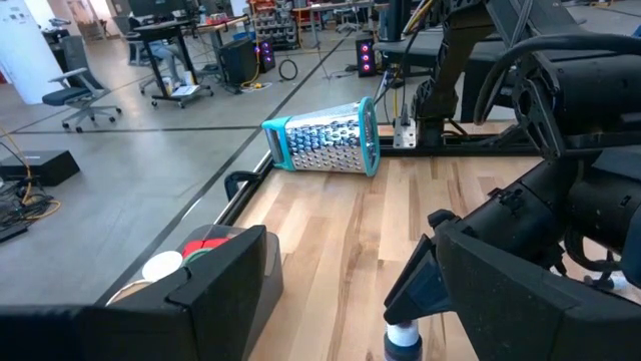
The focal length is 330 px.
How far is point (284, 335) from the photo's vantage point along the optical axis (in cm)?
40.4

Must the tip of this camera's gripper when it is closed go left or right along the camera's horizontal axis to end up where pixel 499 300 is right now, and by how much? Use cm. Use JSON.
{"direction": "right", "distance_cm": 3.1}

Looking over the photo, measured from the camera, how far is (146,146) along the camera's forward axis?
3.22m

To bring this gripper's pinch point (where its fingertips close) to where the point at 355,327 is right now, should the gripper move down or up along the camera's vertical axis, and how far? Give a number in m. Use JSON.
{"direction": "down", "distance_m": 0.159}

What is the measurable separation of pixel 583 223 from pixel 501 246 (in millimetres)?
53

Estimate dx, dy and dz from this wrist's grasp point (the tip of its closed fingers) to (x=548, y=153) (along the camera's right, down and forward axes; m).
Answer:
(0.141, -0.039, 0.106)

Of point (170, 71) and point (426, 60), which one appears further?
point (170, 71)

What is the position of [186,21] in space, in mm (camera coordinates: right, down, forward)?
(-1582, -1880, 3729)

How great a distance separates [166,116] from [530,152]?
4.03 metres

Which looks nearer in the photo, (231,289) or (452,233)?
(231,289)

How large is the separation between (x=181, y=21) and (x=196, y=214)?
8.913ft

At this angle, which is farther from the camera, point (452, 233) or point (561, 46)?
point (561, 46)

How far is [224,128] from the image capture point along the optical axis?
3.37 meters

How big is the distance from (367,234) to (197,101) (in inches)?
167.03

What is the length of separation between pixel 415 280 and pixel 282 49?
5.91m

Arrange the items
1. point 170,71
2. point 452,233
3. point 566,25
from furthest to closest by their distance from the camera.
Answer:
point 170,71 > point 566,25 > point 452,233

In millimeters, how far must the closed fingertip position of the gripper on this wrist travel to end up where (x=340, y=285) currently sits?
372

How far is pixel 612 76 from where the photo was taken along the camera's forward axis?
0.21 metres

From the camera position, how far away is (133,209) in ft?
7.54

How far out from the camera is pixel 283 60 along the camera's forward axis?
4.99m

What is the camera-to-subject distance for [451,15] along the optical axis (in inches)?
16.49

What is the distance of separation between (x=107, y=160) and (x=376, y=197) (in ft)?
10.57

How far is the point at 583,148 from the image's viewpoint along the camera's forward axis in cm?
20.6

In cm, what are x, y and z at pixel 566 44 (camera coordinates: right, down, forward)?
(17.1, -9.8, 22.6)

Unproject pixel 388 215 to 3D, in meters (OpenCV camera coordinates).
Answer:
(0.115, 0.055, 0.576)

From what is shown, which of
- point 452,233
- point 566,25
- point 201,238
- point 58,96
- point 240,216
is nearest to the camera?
point 452,233

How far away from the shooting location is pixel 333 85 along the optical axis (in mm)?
4172
